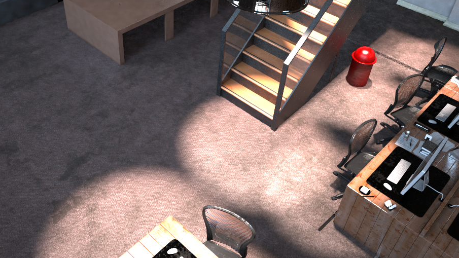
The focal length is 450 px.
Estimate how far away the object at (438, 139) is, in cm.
586.2
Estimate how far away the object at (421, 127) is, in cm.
604.7
